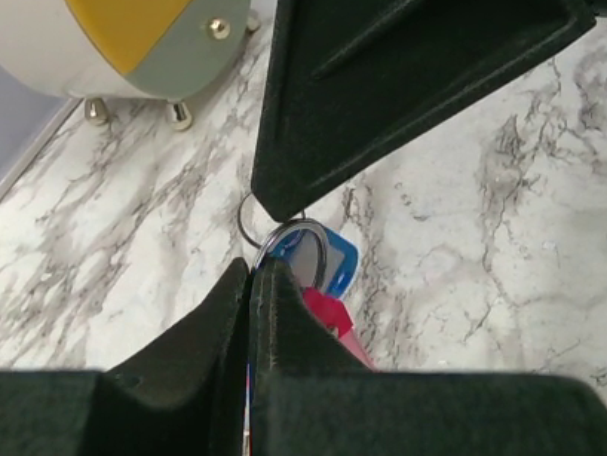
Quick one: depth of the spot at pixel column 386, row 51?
It's roughly 12.4 cm from the lens.

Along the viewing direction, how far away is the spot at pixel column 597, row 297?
33.1 cm or so.

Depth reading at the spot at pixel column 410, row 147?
It's 44.9 cm away.

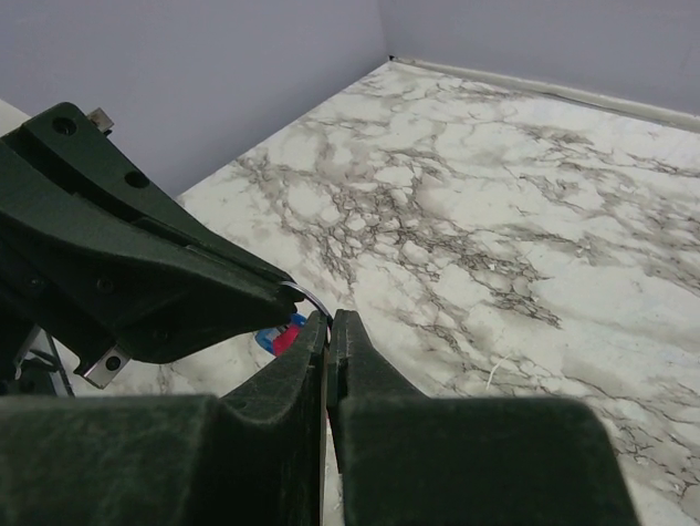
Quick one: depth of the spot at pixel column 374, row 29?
It's roughly 83.4 cm from the lens.

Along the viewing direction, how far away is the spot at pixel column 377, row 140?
65.0 cm or so.

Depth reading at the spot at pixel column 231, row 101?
It's 71.5 cm away.

